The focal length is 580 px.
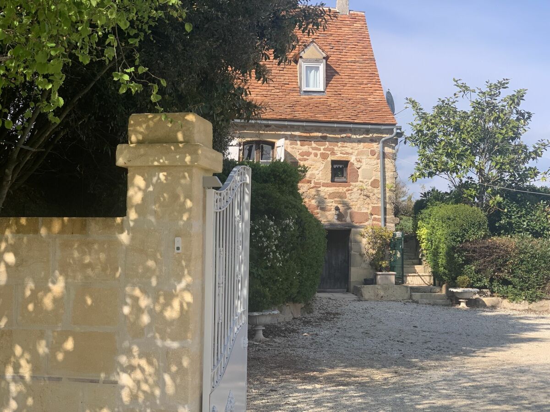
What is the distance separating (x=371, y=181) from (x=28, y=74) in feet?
47.6

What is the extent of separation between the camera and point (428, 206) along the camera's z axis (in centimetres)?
1773

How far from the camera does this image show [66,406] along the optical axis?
373 centimetres

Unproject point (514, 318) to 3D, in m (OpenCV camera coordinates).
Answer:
(5.47, 2.57, 13.25)

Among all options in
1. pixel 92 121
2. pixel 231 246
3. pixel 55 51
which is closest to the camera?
pixel 55 51

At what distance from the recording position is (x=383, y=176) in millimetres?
17375

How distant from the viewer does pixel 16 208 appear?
245 inches

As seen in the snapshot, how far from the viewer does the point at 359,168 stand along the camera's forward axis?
17297mm

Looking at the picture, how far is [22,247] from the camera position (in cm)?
380

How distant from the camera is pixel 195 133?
12.1ft

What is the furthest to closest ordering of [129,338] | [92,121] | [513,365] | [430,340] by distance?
1. [430,340]
2. [513,365]
3. [92,121]
4. [129,338]

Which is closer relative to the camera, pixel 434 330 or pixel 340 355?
pixel 340 355

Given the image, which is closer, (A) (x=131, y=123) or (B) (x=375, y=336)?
(A) (x=131, y=123)

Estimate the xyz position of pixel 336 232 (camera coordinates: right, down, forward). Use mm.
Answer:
(1871, 806, 17719)

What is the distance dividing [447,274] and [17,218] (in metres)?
13.5

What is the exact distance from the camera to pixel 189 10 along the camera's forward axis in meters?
5.21

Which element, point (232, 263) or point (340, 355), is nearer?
point (232, 263)

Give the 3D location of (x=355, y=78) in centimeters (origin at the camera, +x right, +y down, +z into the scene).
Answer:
(257, -405, 1844)

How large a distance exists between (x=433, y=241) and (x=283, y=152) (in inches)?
198

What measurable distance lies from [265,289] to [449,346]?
3.20m

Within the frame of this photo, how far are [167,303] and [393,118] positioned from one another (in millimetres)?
14727

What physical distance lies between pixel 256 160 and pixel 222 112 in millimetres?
10731

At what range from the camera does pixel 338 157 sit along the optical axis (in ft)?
56.6
